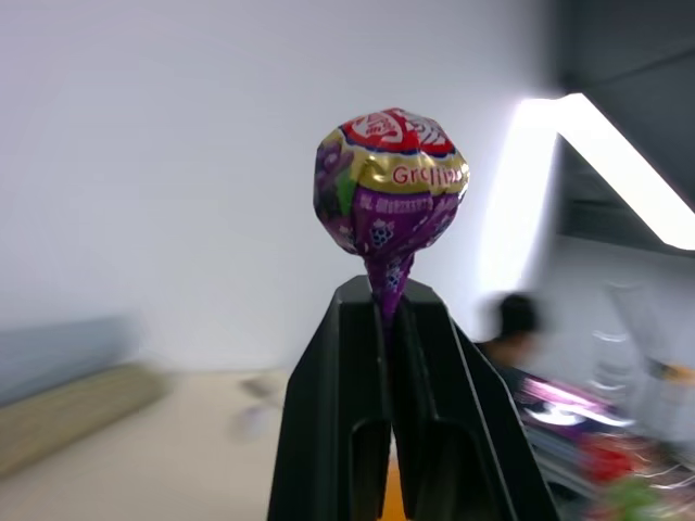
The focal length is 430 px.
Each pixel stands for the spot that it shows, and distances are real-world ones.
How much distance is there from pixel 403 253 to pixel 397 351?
17 millimetres

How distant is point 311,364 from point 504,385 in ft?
0.097

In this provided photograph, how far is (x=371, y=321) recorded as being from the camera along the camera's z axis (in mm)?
72

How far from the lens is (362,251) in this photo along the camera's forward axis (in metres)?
0.076

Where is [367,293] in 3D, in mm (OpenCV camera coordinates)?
(4, 6, 80)

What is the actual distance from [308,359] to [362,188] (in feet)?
0.097

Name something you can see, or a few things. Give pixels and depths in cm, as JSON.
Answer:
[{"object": "purple lollipop", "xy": [391, 179], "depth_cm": 7.0}]

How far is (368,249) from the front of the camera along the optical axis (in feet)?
0.247

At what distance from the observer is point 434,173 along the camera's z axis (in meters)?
0.073

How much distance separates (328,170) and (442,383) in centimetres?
4.3

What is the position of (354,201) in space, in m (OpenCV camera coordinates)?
(0.001, -0.010, 0.074)

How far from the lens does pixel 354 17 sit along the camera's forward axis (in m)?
0.788

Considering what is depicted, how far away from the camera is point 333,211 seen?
77 millimetres

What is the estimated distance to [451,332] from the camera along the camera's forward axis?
0.071 metres

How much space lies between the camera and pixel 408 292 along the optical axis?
0.262 feet
